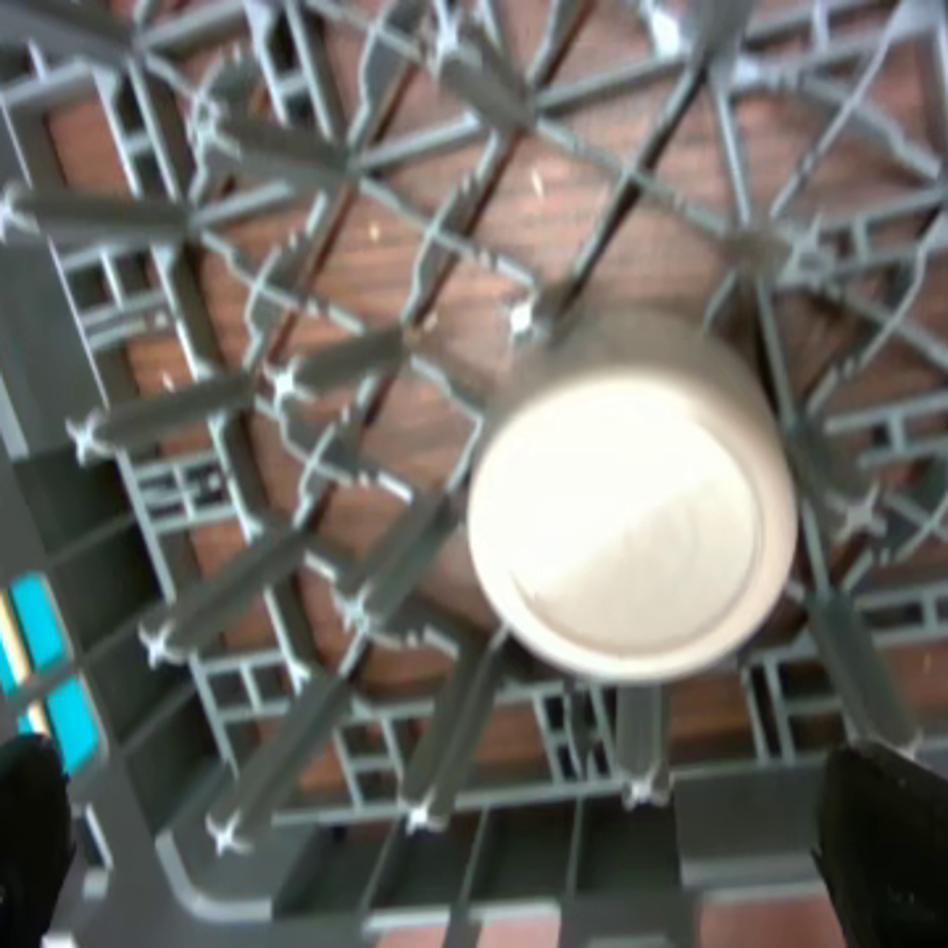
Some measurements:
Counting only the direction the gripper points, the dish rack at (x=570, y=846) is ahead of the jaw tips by 11.5 centimeters.
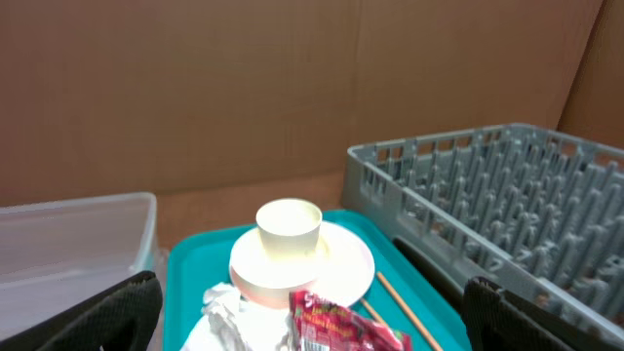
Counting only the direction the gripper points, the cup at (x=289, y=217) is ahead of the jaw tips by 24.7 centimeters.
